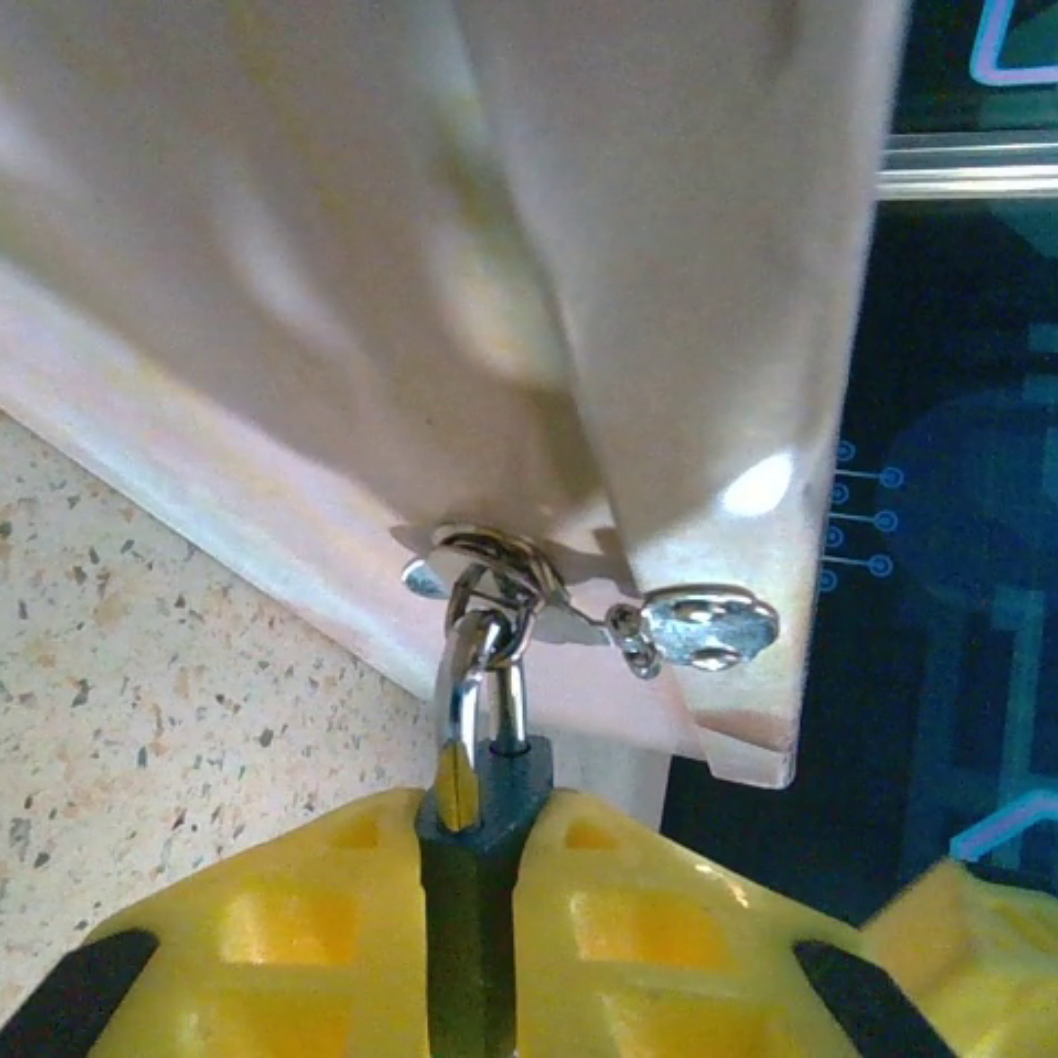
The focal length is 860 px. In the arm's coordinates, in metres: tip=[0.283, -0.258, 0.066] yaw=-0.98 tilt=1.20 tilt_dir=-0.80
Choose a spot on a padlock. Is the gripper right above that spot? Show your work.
Padlock: pixel (481, 871)
Where the gripper would land: (83, 739)
Error right in the picture ≈ -0.015 m (as if seen from straight overhead; perspective puts the point's pixel right of the landing spot)
Error up in the picture ≈ 0.010 m (as if seen from straight overhead; perspective puts the point's pixel below the landing spot)
Picture right, in the arm's axes = (cos(yaw), sin(yaw)) = (cos(-0.98), sin(-0.98)) = (0.557, -0.830)
Picture up, in the arm's axes = (-sin(yaw), cos(yaw)) = (0.830, 0.557)
Move = error right * picture right + error up * picture up = -0.015 * (0.557, -0.830) + 0.010 * (0.830, 0.557) = (0.000, 0.018) m
New position = tip + move = (0.283, -0.258) + (0.000, 0.018) = (0.283, -0.240) m
Distance to move = sqrt(0.000^2 + 0.018^2) = 0.018 m
Lined up (within 0.02 m)? 0.018 < 0.02, so yes
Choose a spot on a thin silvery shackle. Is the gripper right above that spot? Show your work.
Thin silvery shackle: pixel (474, 688)
Where the gripper would land: (83, 739)
Error right in the picture ≈ -0.005 m (as if seen from straight overhead; perspective puts the point's pixel right of the landing spot)
Error up in the picture ≈ 0.021 m
Picture right, in the arm's axes = (cos(yaw), sin(yaw)) = (cos(-0.98), sin(-0.98)) = (0.557, -0.830)
Picture up, in the arm's axes = (-sin(yaw), cos(yaw)) = (0.830, 0.557)
Move = error right * picture right + error up * picture up = -0.005 * (0.557, -0.830) + 0.021 * (0.830, 0.557) = (0.015, 0.016) m
New position = tip + move = (0.283, -0.258) + (0.015, 0.016) = (0.298, -0.242) m
Distance to move = sqrt(0.015^2 + 0.016^2) = 0.022 m
Lined up (within 0.02 m)? 0.022 >= 0.02, so no
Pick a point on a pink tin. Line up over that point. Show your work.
Pink tin: pixel (309, 265)
Where the gripper would land: (83, 739)
Error right in the picture ≈ -0.024 m (as if seen from straight overhead; perspective puts the point's pixel right of the landing spot)
Error up in the picture ≈ 0.061 m
Picture right, in the arm's axes = (cos(yaw), sin(yaw)) = (cos(-0.98), sin(-0.98)) = (0.557, -0.830)
Picture up, in the arm's axes = (-sin(yaw), cos(yaw)) = (0.830, 0.557)
Move = error right * picture right + error up * picture up = -0.024 * (0.557, -0.830) + 0.061 * (0.830, 0.557) = (0.037, 0.054) m
New position = tip + move = (0.283, -0.258) + (0.037, 0.054) = (0.320, -0.204) m
Distance to move = sqrt(0.037^2 + 0.054^2) = 0.065 m
Lined up before moving (within 0.02 m)? 0.065 >= 0.02, so no
